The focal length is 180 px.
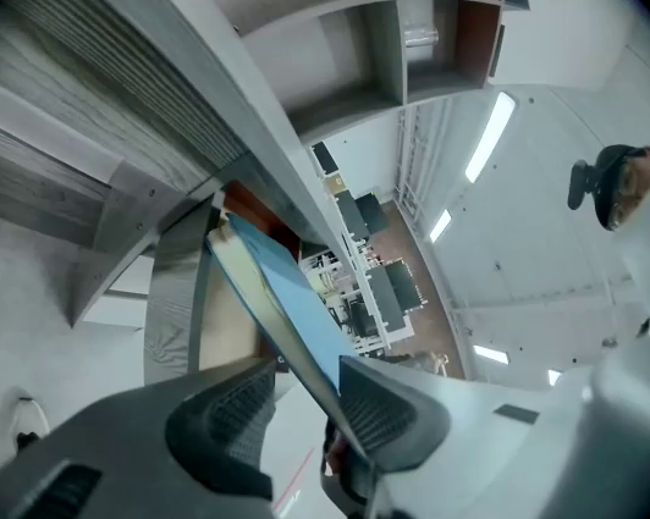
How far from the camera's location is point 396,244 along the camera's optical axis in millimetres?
5035

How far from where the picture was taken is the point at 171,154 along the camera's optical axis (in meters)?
0.081

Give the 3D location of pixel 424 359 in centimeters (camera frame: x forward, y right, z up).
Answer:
(273.6, 173.6, -169.2)

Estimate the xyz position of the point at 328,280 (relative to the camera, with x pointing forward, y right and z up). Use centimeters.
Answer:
(249.4, 4.3, -28.3)

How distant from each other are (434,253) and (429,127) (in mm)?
3277

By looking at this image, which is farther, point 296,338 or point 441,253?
point 441,253

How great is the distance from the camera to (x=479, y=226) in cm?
263.7

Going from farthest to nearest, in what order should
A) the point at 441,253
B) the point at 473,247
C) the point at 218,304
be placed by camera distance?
the point at 441,253
the point at 473,247
the point at 218,304

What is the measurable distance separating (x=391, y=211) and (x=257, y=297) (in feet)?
18.747

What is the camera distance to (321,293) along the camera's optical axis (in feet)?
8.896

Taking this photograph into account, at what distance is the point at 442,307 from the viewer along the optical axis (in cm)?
430.5

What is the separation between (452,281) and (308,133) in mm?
5089

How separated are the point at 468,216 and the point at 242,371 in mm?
3905

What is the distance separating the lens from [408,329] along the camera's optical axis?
2.048 m

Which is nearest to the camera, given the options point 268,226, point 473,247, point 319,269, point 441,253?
point 268,226

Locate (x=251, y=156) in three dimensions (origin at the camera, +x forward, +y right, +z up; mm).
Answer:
(105, -46, 67)

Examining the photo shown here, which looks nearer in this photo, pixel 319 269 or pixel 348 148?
pixel 319 269

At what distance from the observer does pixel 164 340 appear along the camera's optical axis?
106 mm

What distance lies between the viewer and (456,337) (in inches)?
157.34

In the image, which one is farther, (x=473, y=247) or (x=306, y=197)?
(x=473, y=247)

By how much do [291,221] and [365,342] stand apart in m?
2.662

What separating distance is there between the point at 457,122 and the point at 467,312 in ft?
12.473

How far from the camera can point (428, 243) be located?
484.1 centimetres
